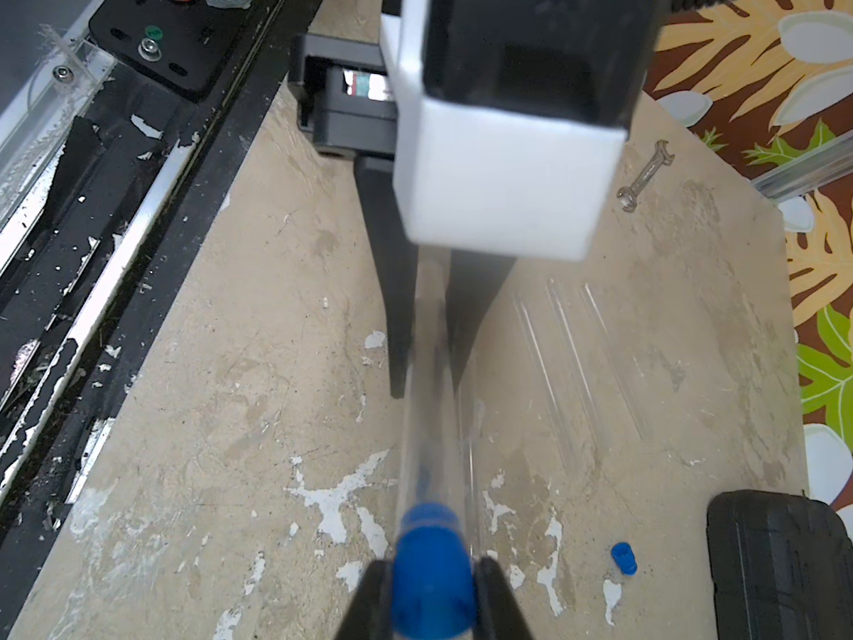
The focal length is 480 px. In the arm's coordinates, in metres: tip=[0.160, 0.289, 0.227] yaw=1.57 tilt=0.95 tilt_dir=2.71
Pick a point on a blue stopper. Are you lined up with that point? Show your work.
Blue stopper: at (434, 579)
Where the gripper would land if lowered straight down: (431, 588)
Error right in the image ~ -0.006 m
Error up in the image ~ 0.003 m
Image right, in the arm's axes = (cos(yaw), sin(yaw)) = (cos(1.57), sin(1.57)) = (0.001, 1.000)
Image up, in the arm's axes = (-sin(yaw), cos(yaw)) = (-1.000, 0.001)
Move = error right * image right + error up * image up = -0.006 * (0.001, 1.000) + 0.003 * (-1.000, 0.001) = (-0.003, -0.006) m
New position = tip + move = (0.160, 0.289) + (-0.003, -0.006) = (0.157, 0.283) m
Length of the move = sqrt((-0.003)**2 + (-0.006)**2) = 0.007 m
Lined up (within 0.02 m)? 0.007 < 0.02, so yes
